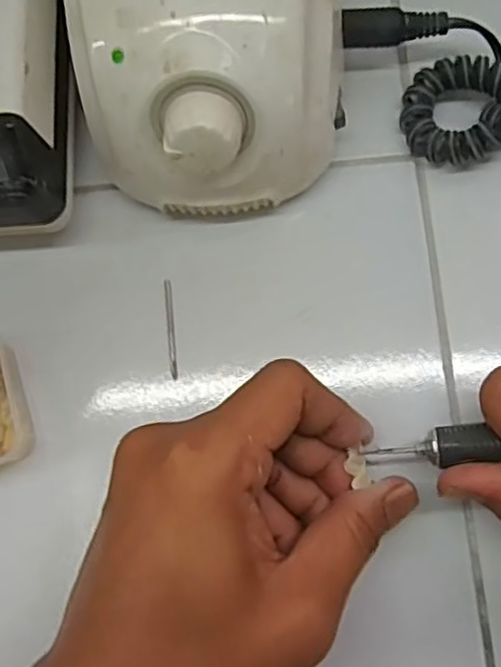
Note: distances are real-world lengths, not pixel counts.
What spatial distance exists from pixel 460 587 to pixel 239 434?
12.1 centimetres

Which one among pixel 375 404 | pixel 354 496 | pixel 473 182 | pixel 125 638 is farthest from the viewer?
pixel 473 182

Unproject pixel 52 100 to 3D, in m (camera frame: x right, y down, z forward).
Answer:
(-0.078, -0.092, 0.260)

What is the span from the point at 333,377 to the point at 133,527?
0.354 ft

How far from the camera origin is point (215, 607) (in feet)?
0.63

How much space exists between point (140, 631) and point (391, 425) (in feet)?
0.41

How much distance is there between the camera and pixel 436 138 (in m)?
0.27

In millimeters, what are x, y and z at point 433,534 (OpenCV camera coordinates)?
(75, 81, 256)

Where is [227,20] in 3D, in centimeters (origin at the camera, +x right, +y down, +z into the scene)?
(-0.8, -11.0, 22.5)

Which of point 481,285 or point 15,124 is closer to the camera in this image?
point 15,124

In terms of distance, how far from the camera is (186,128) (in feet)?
0.74

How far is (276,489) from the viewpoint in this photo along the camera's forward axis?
0.812 feet

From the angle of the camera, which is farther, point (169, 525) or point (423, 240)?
point (423, 240)

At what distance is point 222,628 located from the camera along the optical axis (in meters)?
0.19

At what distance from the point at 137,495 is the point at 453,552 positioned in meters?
0.13

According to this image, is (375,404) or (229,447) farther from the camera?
(375,404)

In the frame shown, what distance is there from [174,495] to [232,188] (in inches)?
5.02

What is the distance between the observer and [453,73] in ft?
0.90

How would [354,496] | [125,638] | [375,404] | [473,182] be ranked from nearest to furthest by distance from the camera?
[125,638]
[354,496]
[375,404]
[473,182]

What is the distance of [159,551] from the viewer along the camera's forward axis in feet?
0.64

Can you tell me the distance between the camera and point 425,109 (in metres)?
0.28

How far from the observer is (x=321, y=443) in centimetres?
24.4

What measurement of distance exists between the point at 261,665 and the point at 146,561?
0.05 metres
